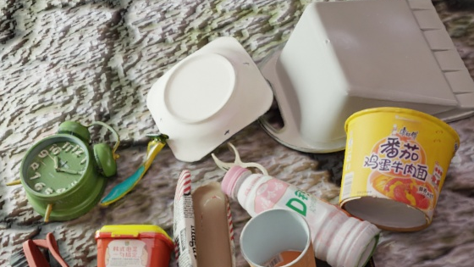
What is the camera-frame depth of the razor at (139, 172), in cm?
106.5
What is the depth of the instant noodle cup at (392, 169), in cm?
92.9
